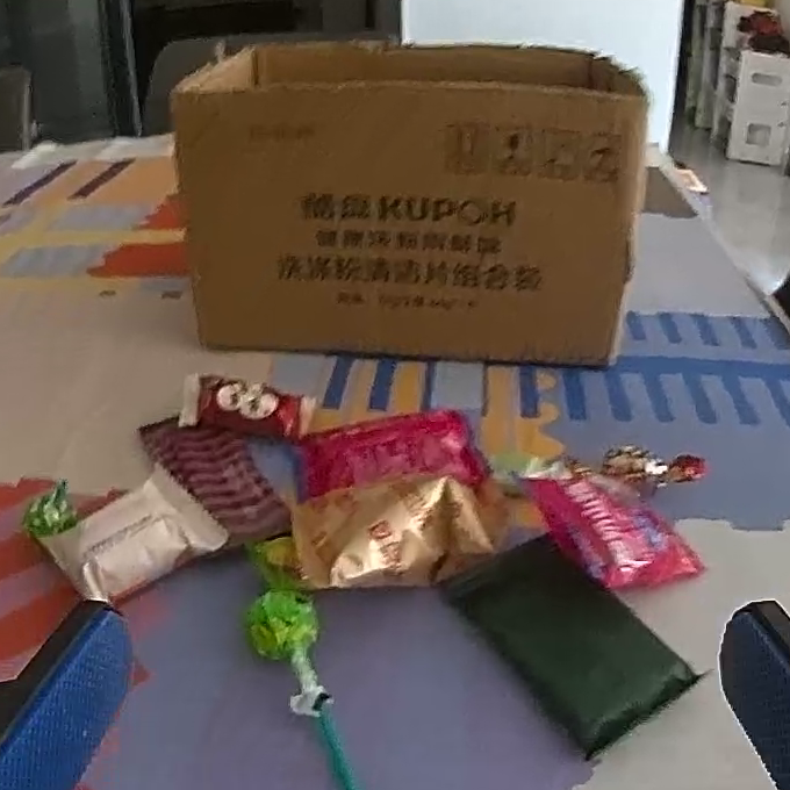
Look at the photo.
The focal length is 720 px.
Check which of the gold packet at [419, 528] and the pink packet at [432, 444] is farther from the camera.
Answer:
The pink packet
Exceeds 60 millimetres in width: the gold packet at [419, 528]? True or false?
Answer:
False
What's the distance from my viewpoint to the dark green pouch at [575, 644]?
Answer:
230 millimetres
